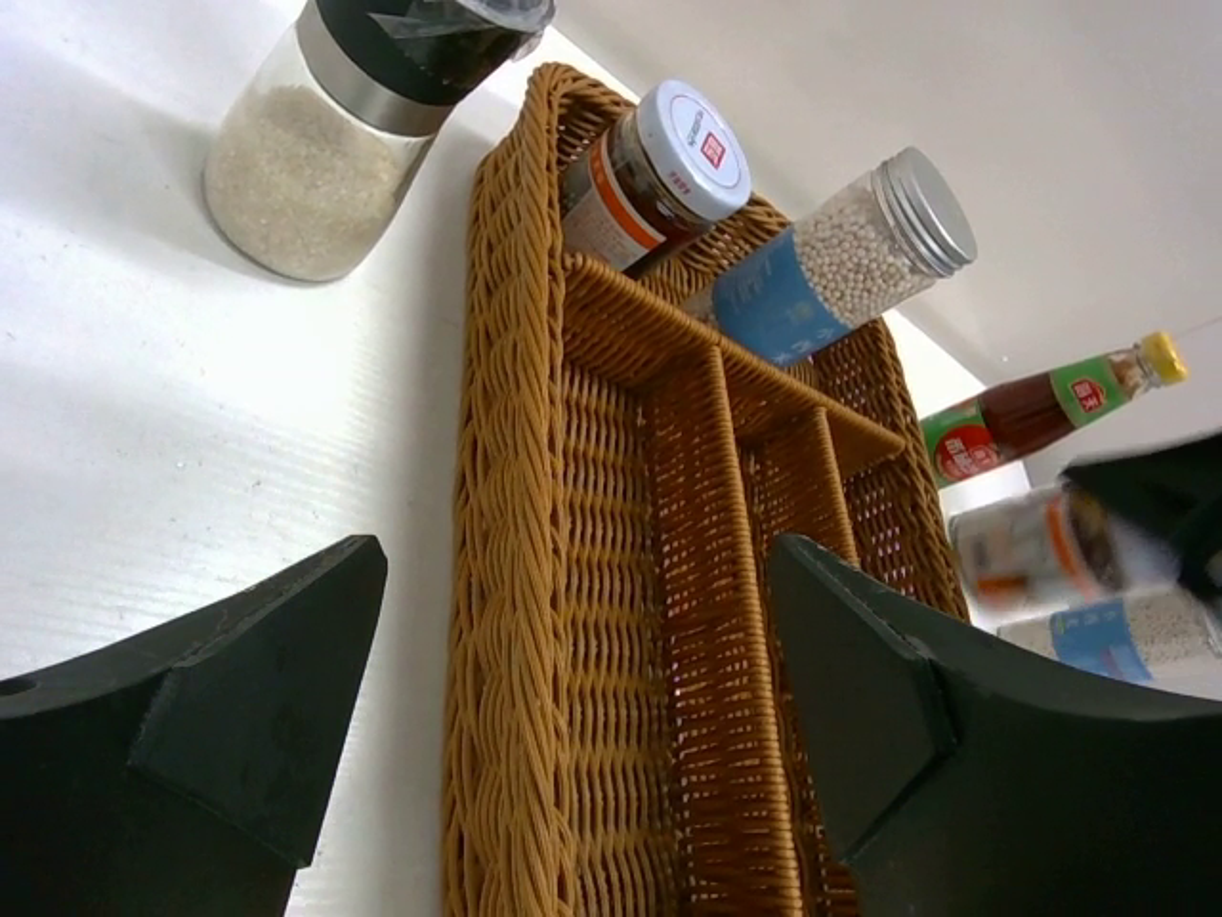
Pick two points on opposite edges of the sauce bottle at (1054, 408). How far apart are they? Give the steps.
Real span ≈ 4.3 cm
Endpoints: (1041, 372), (1065, 435)
Apparent span = √((1065 - 1041)² + (435 - 372)²) = 67 px
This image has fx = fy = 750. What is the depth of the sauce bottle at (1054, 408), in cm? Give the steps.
Depth = focal length × real span / apparent span = 750 × 4.3 / 67 = 48.1 cm
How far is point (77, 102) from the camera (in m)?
0.246
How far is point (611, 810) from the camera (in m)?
0.270
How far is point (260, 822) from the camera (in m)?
0.098
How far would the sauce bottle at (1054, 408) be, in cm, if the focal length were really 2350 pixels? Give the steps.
Depth = focal length × real span / apparent span = 2350 × 4.3 / 67 = 150.8 cm
